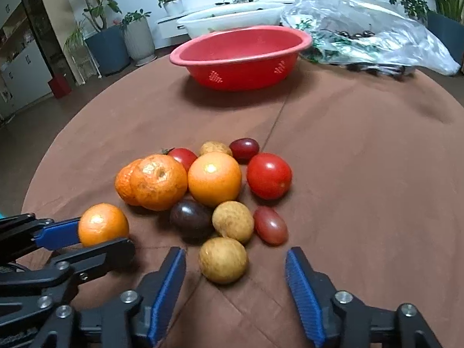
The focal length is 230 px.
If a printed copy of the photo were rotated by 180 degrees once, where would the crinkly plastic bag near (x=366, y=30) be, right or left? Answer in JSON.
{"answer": "left"}
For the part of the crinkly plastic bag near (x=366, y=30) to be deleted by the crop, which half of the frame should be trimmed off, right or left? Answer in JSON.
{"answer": "right"}
